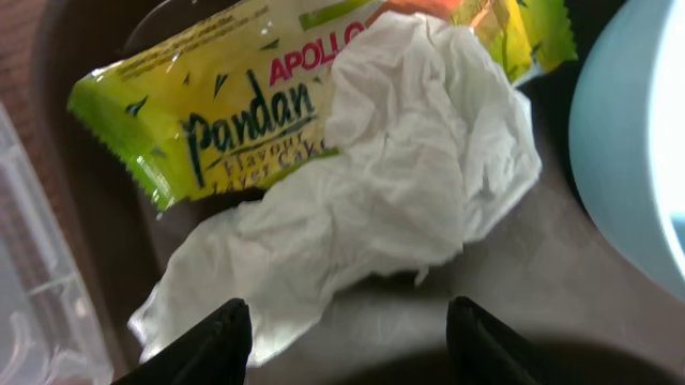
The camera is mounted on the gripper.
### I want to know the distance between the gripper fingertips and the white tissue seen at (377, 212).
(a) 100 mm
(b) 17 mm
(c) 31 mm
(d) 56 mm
c

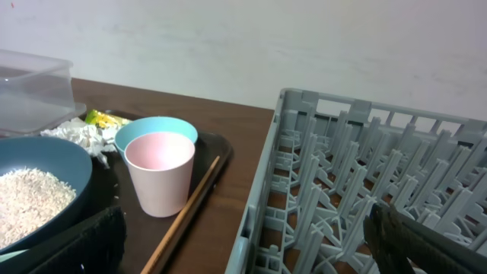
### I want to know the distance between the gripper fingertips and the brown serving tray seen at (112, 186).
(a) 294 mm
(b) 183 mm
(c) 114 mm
a

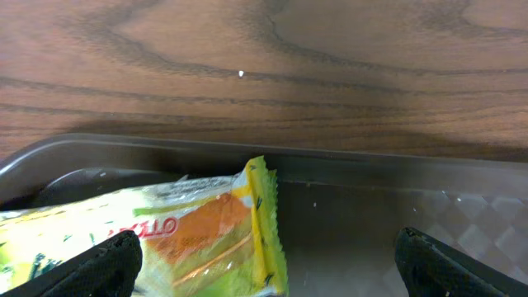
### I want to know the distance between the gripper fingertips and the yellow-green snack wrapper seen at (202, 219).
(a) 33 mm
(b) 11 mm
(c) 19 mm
a

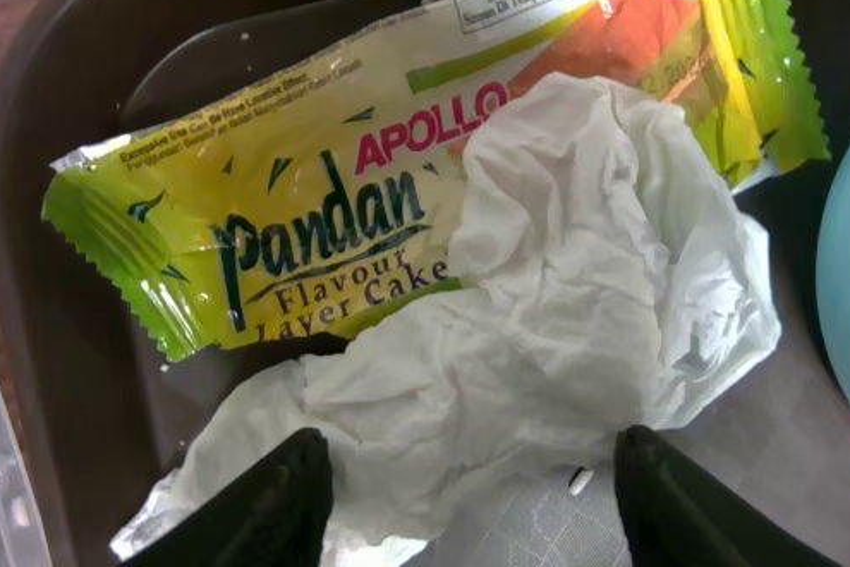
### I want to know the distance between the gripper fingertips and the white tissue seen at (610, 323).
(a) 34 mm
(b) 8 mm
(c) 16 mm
a

